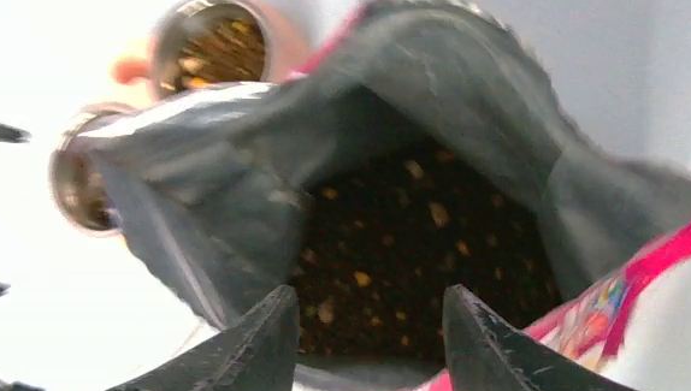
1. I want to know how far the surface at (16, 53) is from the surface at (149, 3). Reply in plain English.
A straight line from the surface at (16, 53) to the surface at (149, 3) would be 0.184 m long.
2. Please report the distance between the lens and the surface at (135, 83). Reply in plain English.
The surface at (135, 83) is at a depth of 0.530 m.
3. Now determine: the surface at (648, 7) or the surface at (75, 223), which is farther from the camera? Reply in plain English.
Of the surface at (648, 7) and the surface at (75, 223), the more remote from the camera is the surface at (75, 223).
